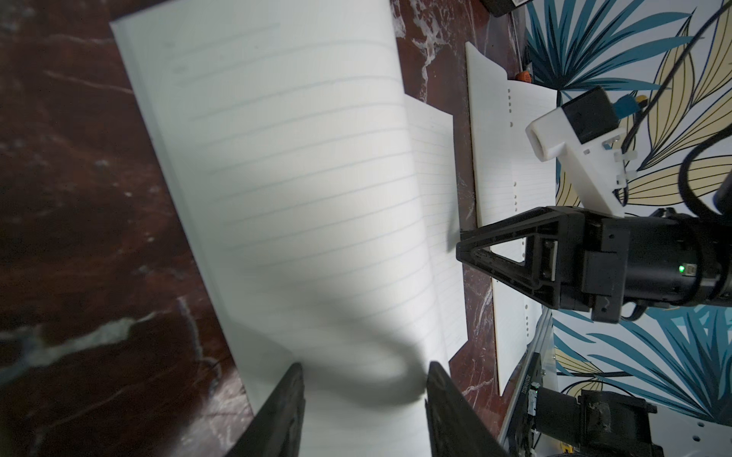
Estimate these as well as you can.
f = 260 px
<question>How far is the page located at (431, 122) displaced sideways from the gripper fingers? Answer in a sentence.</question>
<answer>The TCP must translate sideways to align with the page located at (431, 122), by 2.3 inches right.</answer>
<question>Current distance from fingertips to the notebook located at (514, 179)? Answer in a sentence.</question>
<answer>Measured at the fingertips, my distance to the notebook located at (514, 179) is 16.0 inches.</answer>
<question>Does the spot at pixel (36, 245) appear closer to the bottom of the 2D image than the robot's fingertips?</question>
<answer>No.</answer>
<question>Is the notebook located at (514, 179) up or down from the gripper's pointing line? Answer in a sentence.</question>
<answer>In the gripper's own frame, pointing straight at the notebook located at (514, 179) requires the gripper to move down.</answer>
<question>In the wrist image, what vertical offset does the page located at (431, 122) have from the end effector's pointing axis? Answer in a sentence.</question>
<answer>In the wrist view, the vertical jog that puts the tool tip in line with the page located at (431, 122) is 2.5 inches up.</answer>
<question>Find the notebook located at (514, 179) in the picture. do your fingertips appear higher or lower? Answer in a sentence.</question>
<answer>In the picture, the fingertips appear lower than the notebook located at (514, 179).</answer>
